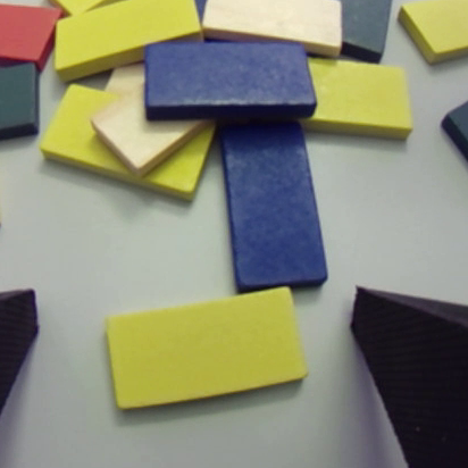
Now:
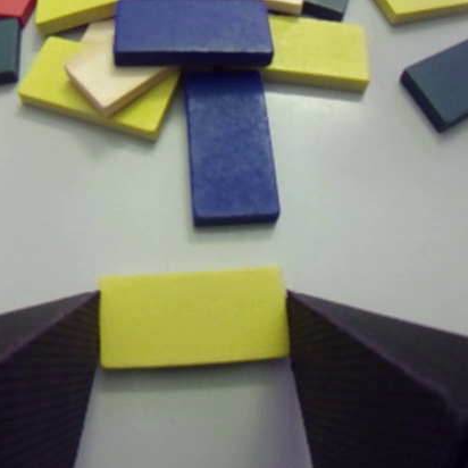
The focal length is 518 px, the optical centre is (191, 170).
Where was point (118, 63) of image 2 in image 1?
[150, 117]
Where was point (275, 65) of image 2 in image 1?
[317, 115]
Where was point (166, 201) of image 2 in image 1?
[206, 266]
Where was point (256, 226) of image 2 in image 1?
[301, 290]
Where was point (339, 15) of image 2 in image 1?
[377, 56]
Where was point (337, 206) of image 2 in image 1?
[384, 265]
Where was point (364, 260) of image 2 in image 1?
hidden
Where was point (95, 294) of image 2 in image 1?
hidden
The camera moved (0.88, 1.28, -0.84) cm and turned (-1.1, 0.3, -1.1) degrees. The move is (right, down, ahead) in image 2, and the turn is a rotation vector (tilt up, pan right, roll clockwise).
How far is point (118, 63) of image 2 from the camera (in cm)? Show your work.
Match in image 1: (150, 117)
Lens distortion: small
Corrected for the turn = (150, 117) rotated by (1.1, -0.3, 1.1) degrees = (148, 106)
Parallax in y = 106 − 63 = 43 px
Pixels from centre = 106 − 170 = -64 px
Depth = (focal length × move down − pixels from centre × move ahead) / parallax = (518 × 1.28 − (-64) × (-0.84)) / 43 = (663.04 − 53.76) / 43 = 609.28 / 43 = 14.2 cm
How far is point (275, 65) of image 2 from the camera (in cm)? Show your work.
Match in image 1: (317, 115)
Lens distortion: small
Corrected for the turn = (317, 115) rotated by (1.1, -0.3, 1.1) degrees = (316, 107)
Parallax in y = 107 − 65 = 42 px
Pixels from centre = 107 − 170 = -63 px
Depth = (focal length × move down − pixels from centre × move ahead) / parallax = (518 × 1.28 − (-63) × (-0.84)) / 42 = (663.04 − 52.92) / 42 = 610.12 / 42 = 14.5 cm
